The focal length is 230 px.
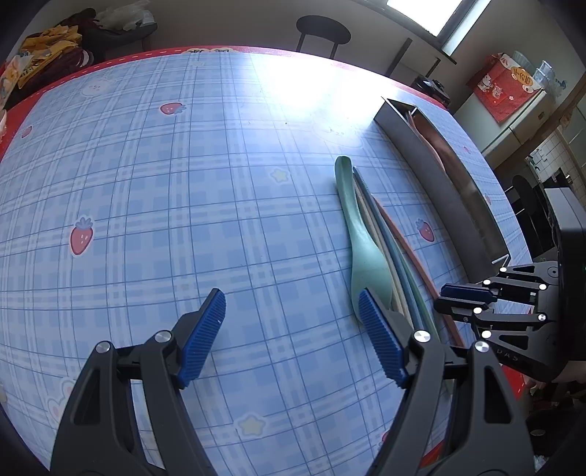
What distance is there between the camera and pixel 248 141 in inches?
7.75

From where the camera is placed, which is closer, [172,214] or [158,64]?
[172,214]

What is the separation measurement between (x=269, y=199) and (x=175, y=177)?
80mm

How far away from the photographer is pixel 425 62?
1.01 meters

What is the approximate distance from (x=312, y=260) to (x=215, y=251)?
69 mm

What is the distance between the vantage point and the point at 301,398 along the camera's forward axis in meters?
0.12

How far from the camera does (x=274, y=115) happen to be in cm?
22.6

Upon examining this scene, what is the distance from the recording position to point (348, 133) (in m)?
0.25

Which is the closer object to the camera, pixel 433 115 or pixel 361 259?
pixel 361 259

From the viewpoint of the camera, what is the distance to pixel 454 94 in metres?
1.30

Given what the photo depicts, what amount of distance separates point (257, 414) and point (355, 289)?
0.11 meters

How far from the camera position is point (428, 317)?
6.67 inches

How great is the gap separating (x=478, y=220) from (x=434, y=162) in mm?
127

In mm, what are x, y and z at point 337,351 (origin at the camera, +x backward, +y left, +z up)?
(-140, -31, -81)

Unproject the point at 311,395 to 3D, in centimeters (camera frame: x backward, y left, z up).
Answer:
(-12.2, -1.2, -10.6)

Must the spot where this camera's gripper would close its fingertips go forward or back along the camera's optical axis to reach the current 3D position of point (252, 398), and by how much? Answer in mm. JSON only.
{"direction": "back", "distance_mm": 19}

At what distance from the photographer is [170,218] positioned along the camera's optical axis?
14.5 cm

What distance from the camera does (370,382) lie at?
135mm

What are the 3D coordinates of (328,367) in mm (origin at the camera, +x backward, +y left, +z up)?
(-133, -24, -90)

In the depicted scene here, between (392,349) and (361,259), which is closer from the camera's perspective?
(392,349)

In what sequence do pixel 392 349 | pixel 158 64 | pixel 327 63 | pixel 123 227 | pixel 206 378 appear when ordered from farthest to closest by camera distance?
pixel 327 63 > pixel 158 64 > pixel 123 227 > pixel 206 378 > pixel 392 349

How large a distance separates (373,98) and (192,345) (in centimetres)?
43.0

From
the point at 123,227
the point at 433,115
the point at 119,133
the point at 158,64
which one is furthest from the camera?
the point at 433,115

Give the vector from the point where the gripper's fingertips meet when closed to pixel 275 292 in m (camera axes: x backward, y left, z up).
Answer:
(-0.016, 0.011, -0.003)

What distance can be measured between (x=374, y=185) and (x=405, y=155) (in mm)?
96

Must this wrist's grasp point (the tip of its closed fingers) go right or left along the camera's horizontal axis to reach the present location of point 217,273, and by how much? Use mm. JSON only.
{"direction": "left", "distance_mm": 49}

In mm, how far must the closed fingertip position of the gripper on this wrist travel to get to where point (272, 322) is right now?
26
